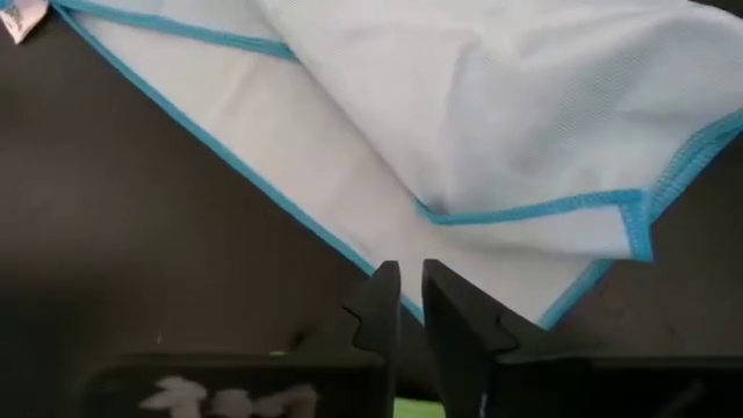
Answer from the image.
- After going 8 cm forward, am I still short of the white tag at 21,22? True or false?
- True
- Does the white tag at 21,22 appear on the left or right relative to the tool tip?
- Left
